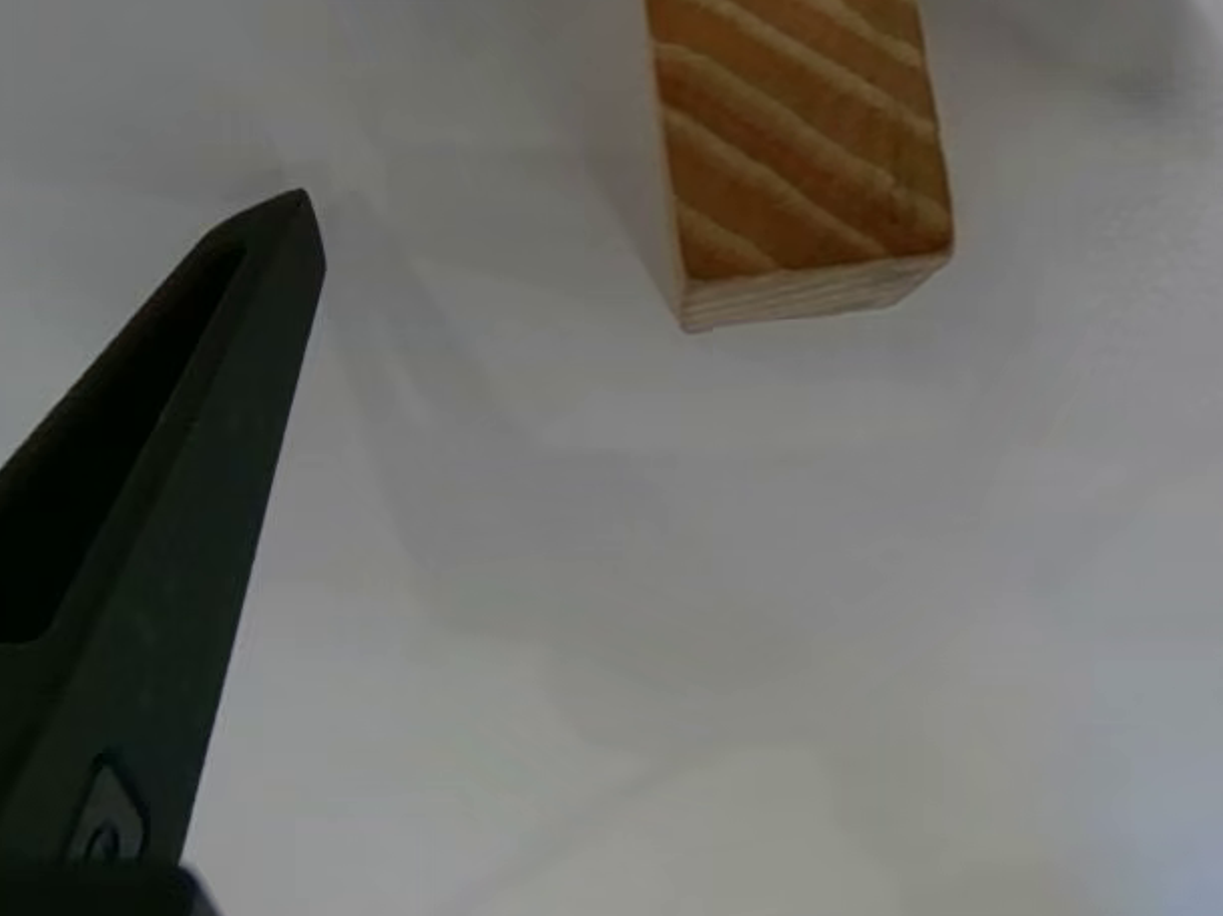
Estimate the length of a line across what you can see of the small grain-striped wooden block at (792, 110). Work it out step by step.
Physical size ≈ 2.5 cm
Edges: (660, 125), (935, 94)
Size in the image = √((935 - 660)² + (125 - 94)²) = 277 px
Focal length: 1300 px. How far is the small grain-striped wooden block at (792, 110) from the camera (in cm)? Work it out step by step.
Depth = focal length · physical size / size in the image = 1300 · 2.5 / 277 = 11.7 cm
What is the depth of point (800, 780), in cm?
20.4
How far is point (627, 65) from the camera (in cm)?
13.0
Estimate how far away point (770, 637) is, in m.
0.183
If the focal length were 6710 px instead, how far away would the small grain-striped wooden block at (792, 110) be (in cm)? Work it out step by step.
Depth = focal length · physical size / size in the image = 6710 · 2.5 / 277 = 60.6 cm
